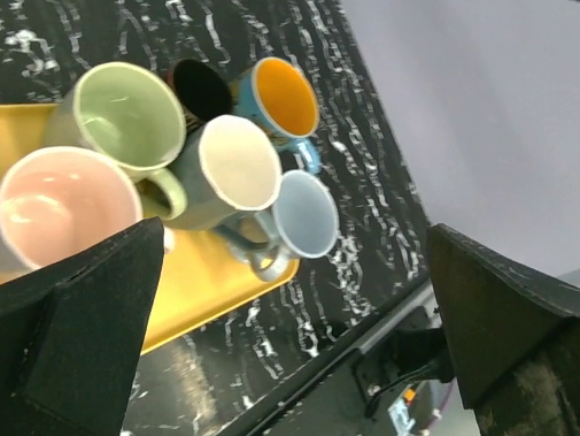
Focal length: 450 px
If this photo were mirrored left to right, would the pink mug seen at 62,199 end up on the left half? no
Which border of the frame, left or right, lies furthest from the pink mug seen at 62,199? right
